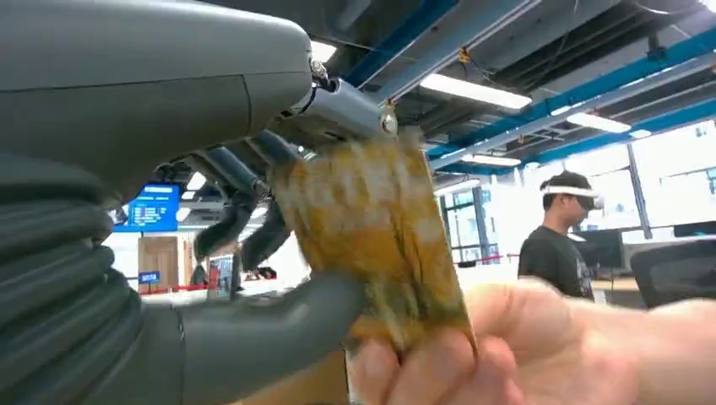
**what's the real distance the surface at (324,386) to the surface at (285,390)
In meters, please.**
Roughly 0.082m in a straight line.

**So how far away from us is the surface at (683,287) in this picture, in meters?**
0.638m or so.

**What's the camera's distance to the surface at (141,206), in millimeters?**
4925mm.

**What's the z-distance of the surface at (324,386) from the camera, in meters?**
Its depth is about 0.743m.

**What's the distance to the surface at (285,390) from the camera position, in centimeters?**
70.6cm from the camera.

